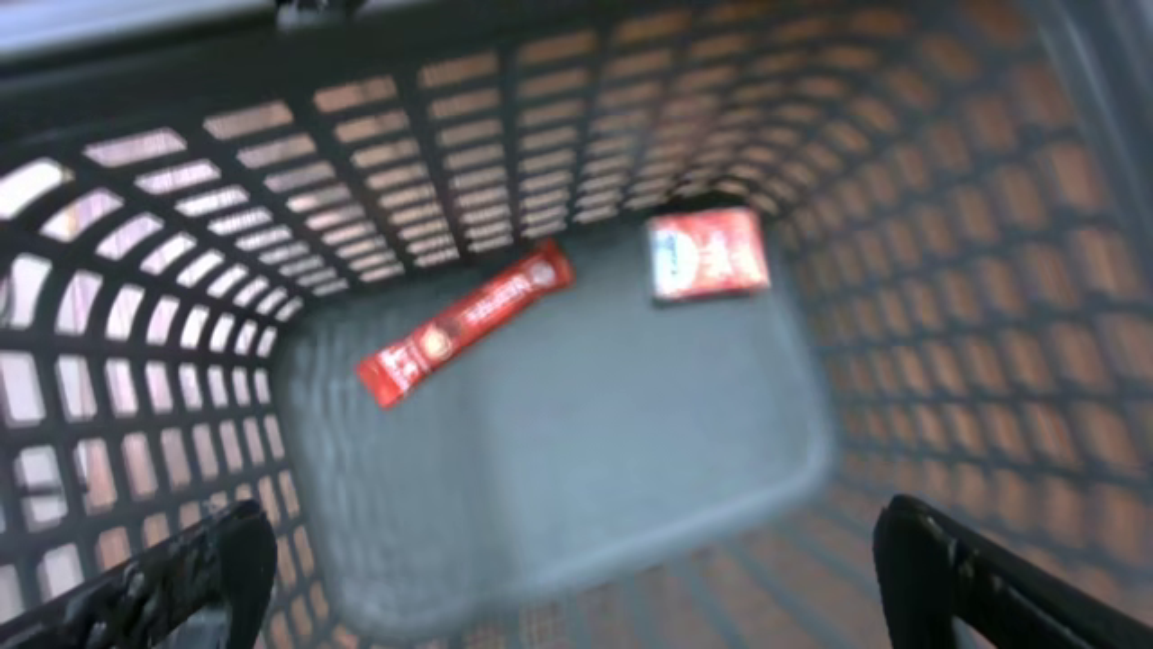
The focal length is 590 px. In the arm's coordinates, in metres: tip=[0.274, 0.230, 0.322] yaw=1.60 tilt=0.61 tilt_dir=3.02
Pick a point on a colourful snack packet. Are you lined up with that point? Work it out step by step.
Colourful snack packet: pixel (415, 357)
Spot straight below the gripper: (528, 441)
Offset right in the image: about -0.075 m
Offset up in the image: about 0.053 m
Image right, in the arm's axes = (cos(yaw), sin(yaw)) = (cos(1.60), sin(1.60)) = (-0.029, 1.000)
Image up, in the arm's axes = (-sin(yaw), cos(yaw)) = (-1.000, -0.029)
Move = offset right * image right + offset up * image up = -0.075 * (-0.029, 1.000) + 0.053 * (-1.000, -0.029) = (-0.051, -0.077) m
Goal = tip + move = (0.274, 0.230) + (-0.051, -0.077) = (0.223, 0.153) m
Distance to move = sqrt((-0.051)^2 + (-0.077)^2) = 0.092 m
Lined up (within 0.02 m)? 0.092 >= 0.02, so no
